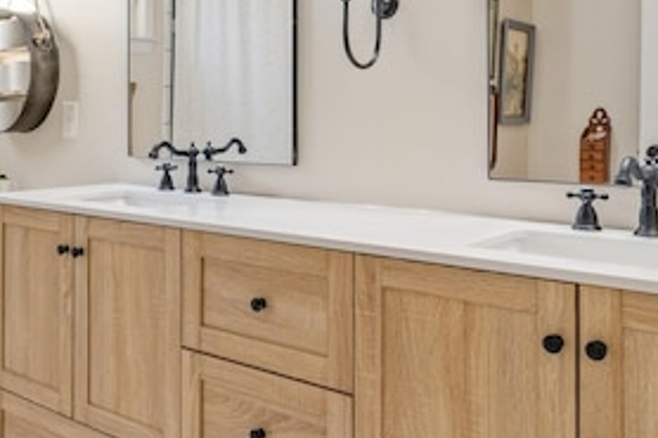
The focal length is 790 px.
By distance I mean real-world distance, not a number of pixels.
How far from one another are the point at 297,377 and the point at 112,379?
561mm

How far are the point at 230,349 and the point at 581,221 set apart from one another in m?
0.76

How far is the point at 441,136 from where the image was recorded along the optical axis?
1964 millimetres

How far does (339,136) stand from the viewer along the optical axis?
6.97 ft

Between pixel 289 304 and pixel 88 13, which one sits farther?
pixel 88 13

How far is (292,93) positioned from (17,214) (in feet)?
2.75

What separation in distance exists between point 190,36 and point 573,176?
121cm

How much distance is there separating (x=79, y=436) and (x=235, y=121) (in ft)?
3.18

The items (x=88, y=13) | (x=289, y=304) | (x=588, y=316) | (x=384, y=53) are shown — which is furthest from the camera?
(x=88, y=13)

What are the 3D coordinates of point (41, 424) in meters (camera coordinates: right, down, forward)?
(-0.77, 0.55, 2.09)

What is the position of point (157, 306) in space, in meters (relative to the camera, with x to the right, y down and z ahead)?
(-0.40, 0.20, 1.80)

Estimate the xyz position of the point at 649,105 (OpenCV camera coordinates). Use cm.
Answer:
(64, -24, 173)

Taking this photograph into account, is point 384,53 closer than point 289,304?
No

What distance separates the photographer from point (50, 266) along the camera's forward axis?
201 cm

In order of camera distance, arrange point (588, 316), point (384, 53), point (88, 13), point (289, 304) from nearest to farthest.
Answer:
point (588, 316) < point (289, 304) < point (384, 53) < point (88, 13)

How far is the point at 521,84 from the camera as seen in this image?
1.86 m

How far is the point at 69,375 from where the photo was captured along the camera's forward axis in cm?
200

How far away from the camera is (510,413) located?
1377mm

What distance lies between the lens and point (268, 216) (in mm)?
1828

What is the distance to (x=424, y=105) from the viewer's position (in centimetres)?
198

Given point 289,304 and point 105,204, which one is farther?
point 105,204

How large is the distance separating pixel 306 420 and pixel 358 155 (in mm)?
760

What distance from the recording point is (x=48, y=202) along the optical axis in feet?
6.59
